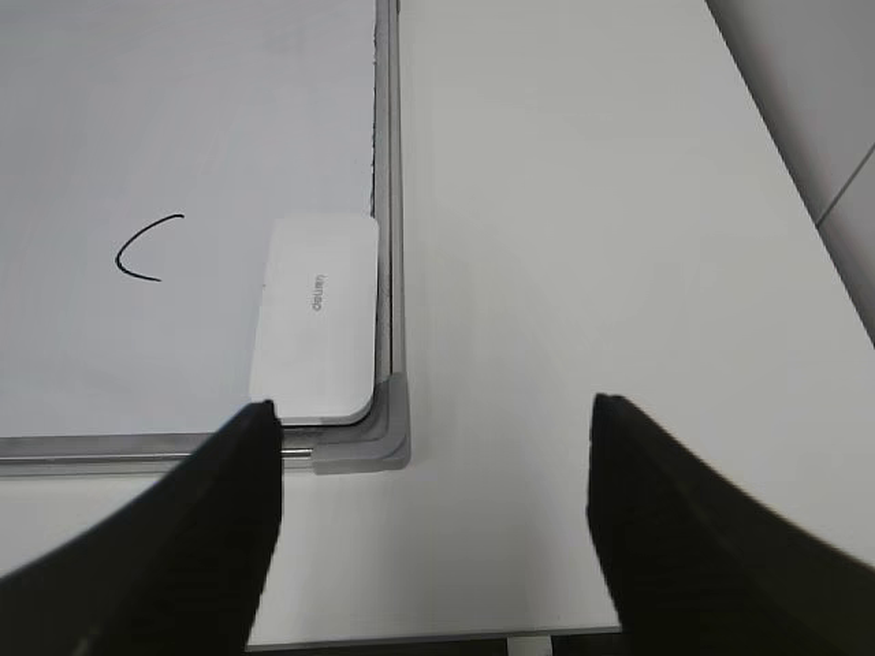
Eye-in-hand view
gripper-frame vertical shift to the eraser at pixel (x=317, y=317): down 3 inches
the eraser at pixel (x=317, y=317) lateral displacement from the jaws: left 2 inches
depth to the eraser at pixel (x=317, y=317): 14 inches
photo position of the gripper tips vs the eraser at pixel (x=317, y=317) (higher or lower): lower
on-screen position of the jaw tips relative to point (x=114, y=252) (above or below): below
